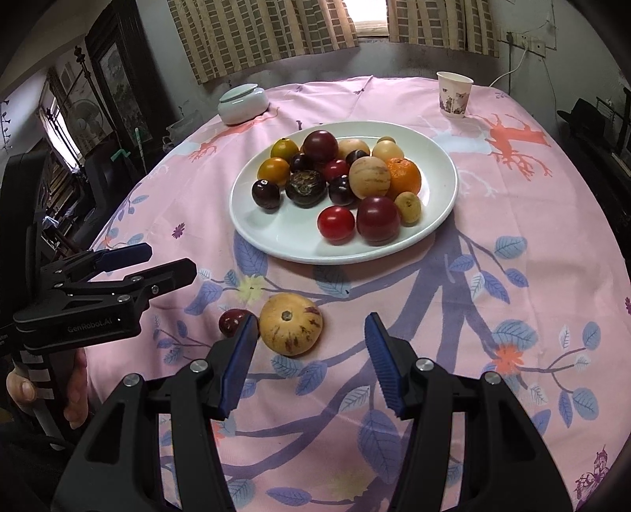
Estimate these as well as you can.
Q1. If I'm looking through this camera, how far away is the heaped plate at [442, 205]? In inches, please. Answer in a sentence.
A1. The heaped plate at [442, 205] lies at roughly 7.7 in from the camera.

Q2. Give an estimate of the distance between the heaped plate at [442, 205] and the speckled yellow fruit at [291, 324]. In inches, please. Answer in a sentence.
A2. Taking depth into account, the heaped plate at [442, 205] and the speckled yellow fruit at [291, 324] are 6.6 in apart.

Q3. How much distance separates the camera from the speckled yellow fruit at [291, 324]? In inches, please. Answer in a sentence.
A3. From where the picture was taken, the speckled yellow fruit at [291, 324] is about 6.3 in away.

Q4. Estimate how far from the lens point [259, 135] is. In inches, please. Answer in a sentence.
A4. By my estimate, point [259, 135] is 16.8 in from the camera.

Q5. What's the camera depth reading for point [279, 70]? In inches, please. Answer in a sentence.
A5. Point [279, 70] is at a depth of 38.8 in.

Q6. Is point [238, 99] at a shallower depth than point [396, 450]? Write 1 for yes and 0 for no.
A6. 0

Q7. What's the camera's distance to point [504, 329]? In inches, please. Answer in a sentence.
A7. Looking through the camera, point [504, 329] is about 5.4 in away.

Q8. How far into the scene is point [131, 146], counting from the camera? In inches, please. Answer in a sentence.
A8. Measured from the camera, point [131, 146] is 53.2 in away.

